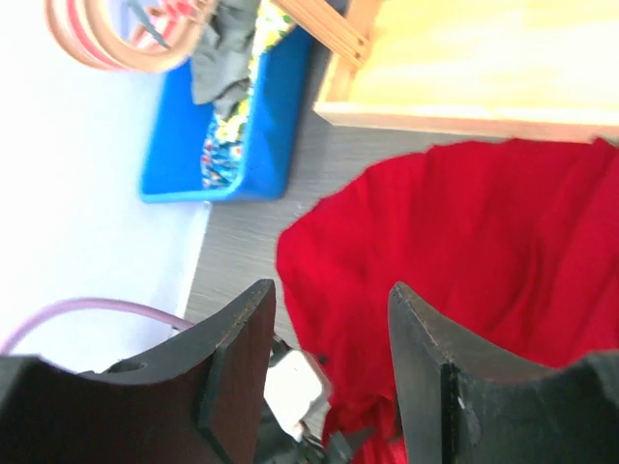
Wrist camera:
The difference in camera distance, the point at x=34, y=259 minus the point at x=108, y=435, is 677 millimetres.
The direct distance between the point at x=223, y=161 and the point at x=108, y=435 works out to 807 millimetres.
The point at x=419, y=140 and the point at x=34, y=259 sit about 656 millimetres from each other.
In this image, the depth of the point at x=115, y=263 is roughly 824 millimetres.
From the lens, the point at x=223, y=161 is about 827 millimetres away.
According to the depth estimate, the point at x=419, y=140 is 590 millimetres from the camera.
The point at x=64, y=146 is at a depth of 746 millimetres.
